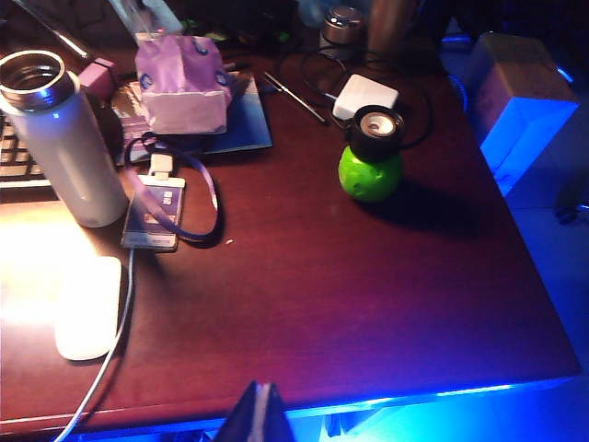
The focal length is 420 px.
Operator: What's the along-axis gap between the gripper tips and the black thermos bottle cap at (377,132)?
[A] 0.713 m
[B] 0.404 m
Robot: B
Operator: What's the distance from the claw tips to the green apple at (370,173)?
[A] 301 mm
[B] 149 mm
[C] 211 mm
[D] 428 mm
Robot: D
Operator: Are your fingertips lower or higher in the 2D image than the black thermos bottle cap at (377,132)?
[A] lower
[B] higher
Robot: A
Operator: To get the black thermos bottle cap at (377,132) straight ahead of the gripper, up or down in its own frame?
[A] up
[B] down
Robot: B
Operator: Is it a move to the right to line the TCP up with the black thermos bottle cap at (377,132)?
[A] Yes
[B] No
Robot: A
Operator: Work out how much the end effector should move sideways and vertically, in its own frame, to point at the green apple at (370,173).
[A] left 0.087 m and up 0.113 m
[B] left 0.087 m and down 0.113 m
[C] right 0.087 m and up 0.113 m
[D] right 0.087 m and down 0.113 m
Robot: D
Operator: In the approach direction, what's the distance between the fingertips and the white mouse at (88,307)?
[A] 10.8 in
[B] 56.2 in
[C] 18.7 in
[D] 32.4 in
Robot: A
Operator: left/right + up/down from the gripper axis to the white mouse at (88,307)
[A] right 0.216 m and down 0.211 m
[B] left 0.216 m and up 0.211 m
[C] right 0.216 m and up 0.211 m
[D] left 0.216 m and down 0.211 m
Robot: D
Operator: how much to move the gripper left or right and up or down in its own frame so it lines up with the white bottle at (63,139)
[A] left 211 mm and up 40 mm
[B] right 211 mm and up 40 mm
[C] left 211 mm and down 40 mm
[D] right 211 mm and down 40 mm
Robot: C
